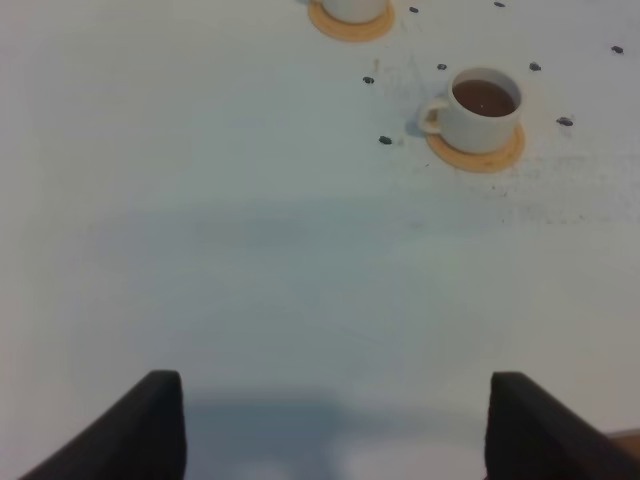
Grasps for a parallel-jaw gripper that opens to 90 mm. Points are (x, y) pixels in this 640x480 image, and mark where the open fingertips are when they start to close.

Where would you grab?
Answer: [[408, 115], [520, 131]]

